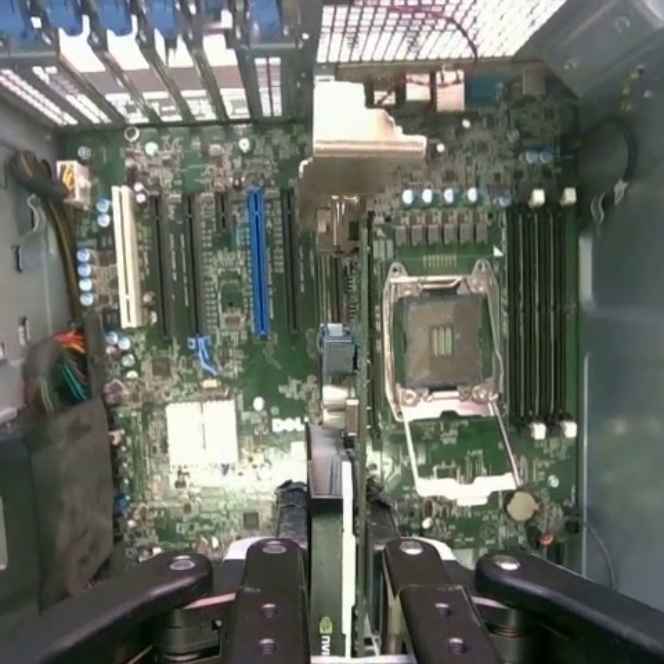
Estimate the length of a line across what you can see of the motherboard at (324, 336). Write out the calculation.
Physical size ~ 30.2 cm
Edge pixels: (108, 354), (574, 316)
Size in the image = sqrt((574 - 108)**2 + (354 - 316)**2) = 468 px
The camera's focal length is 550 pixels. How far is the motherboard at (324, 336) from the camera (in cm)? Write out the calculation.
Distance = focal length * physical size / size in the image = 550 * 30.2 / 468 = 35.5 cm
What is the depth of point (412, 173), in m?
0.345
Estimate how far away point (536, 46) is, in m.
0.287
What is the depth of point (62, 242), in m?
0.335
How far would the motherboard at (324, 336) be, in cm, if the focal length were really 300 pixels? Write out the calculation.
Distance = focal length * physical size / size in the image = 300 * 30.2 / 468 = 19.4 cm
